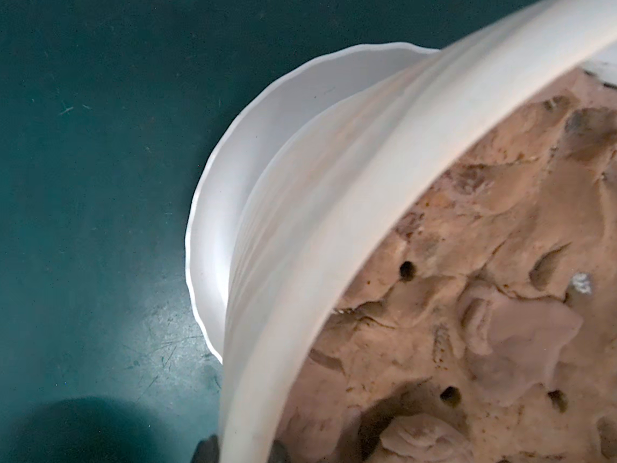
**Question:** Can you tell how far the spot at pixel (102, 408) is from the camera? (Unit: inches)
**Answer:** The camera is 9.2in from the spot at pixel (102, 408).

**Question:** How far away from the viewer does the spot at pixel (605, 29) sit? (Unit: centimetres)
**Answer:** About 5.9cm from the camera.

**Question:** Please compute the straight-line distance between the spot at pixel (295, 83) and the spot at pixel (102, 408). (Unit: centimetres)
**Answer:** I'd say 24.4cm.

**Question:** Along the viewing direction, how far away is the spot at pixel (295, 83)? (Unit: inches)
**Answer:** Maybe 8.2in.

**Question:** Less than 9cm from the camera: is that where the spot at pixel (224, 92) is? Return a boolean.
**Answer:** false

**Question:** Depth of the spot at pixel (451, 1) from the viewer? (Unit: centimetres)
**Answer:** Approximately 22.2cm.

